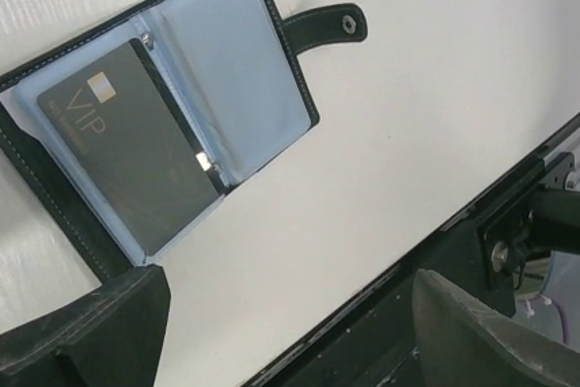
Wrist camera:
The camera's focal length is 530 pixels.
How wide do my fingers need to spread to hold the plain grey credit card? No need to be exact. Spell it out.
Five centimetres.
Give an estimate of the overall length of the plain grey credit card. No need to be exact. Spell it out.
Eight centimetres.
